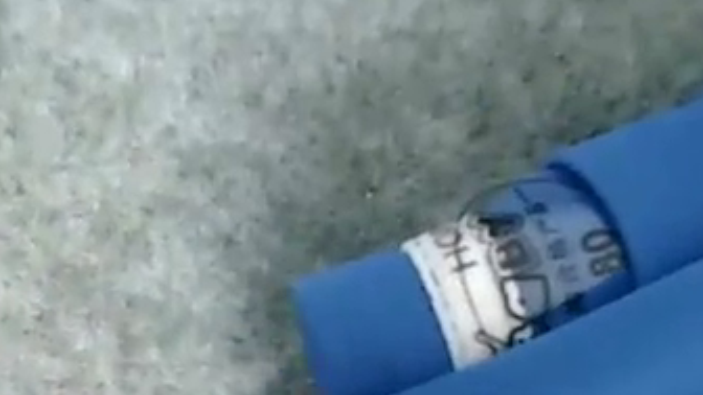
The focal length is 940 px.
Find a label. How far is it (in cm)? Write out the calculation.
Position in the image: (515, 268)
Edge pixels: (434, 310), (597, 209)
Apparent size = √((597 − 434)² + (310 − 209)²) = 192 px
Physical size ≈ 2.5 cm
Distance = focal length × physical size / apparent size = 940 × 2.5 / 192 = 12.2 cm
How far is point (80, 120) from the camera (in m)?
0.132
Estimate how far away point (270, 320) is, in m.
0.141
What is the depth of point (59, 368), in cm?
14.5
